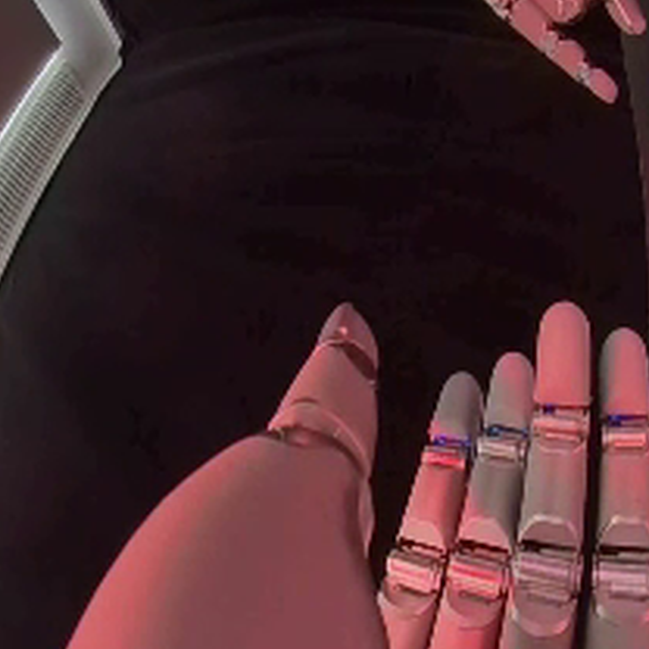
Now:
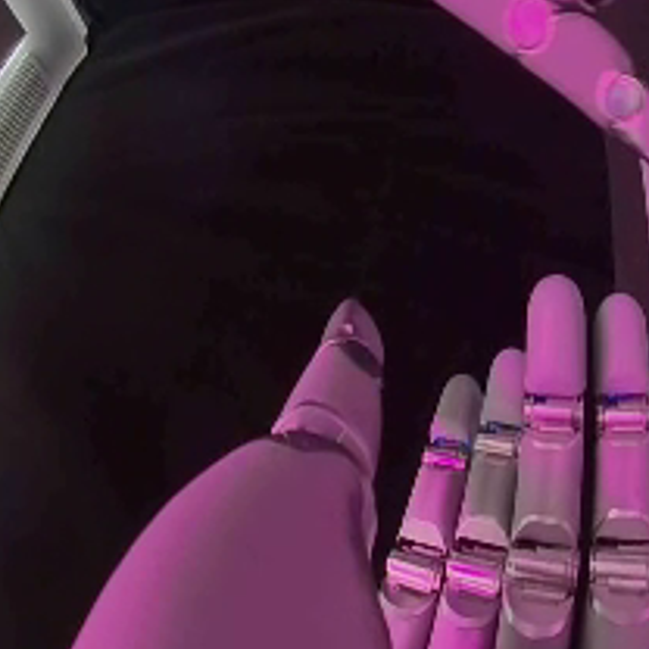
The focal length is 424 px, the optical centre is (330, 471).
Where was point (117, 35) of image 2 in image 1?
[151, 50]
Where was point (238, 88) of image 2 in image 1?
[272, 108]
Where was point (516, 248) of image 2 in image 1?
[548, 285]
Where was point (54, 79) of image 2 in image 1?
[88, 90]
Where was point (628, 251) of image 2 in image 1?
out of view
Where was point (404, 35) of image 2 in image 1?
[439, 62]
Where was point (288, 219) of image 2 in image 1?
[321, 245]
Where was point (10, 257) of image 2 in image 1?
[41, 264]
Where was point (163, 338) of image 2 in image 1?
[193, 357]
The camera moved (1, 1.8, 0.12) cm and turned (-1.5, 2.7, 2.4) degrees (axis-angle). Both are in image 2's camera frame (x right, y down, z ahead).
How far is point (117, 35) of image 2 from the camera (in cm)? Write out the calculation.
Match in image 1: (151, 50)
Lens distortion: too large to triangulate
Estimated depth: about 102.7 cm
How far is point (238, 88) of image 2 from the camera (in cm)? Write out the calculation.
Match in image 1: (272, 108)
Lens distortion: too large to triangulate
Estimated depth: about 78.0 cm
